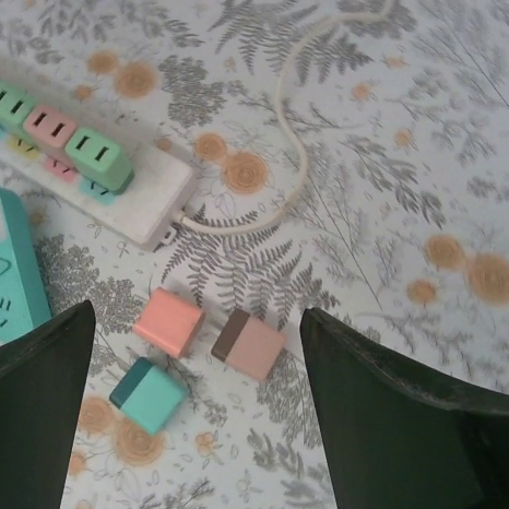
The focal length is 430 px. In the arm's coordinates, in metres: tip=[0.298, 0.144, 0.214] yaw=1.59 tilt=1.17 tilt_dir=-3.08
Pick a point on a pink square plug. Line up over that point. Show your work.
Pink square plug: at (169, 322)
Spot straight below the gripper: (224, 355)
Error right in the picture ~ -0.042 m
Error up in the picture ~ 0.025 m
Picture right, in the arm's axes = (cos(yaw), sin(yaw)) = (cos(1.59), sin(1.59)) = (-0.019, 1.000)
Picture up, in the arm's axes = (-sin(yaw), cos(yaw)) = (-1.000, -0.019)
Move = error right * picture right + error up * picture up = -0.042 * (-0.019, 1.000) + 0.025 * (-1.000, -0.019) = (-0.024, -0.042) m
New position = tip + move = (0.298, 0.144) + (-0.024, -0.042) = (0.274, 0.102) m
Length of the move = sqrt((-0.024)**2 + (-0.042)**2) = 0.048 m
Lined up already (within 0.02 m)? 0.048 >= 0.02, so no
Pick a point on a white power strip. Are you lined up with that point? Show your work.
White power strip: at (138, 213)
Spot straight below the gripper: (224, 355)
Error right in the picture ~ -0.068 m
Error up in the picture ~ 0.112 m
Picture right, in the arm's axes = (cos(yaw), sin(yaw)) = (cos(1.59), sin(1.59)) = (-0.019, 1.000)
Picture up, in the arm's axes = (-sin(yaw), cos(yaw)) = (-1.000, -0.019)
Move = error right * picture right + error up * picture up = -0.068 * (-0.019, 1.000) + 0.112 * (-1.000, -0.019) = (-0.111, -0.070) m
New position = tip + move = (0.298, 0.144) + (-0.111, -0.070) = (0.187, 0.074) m
Length of the move = sqrt((-0.111)**2 + (-0.070)**2) = 0.131 m
Lined up (within 0.02 m)? 0.131 >= 0.02, so no
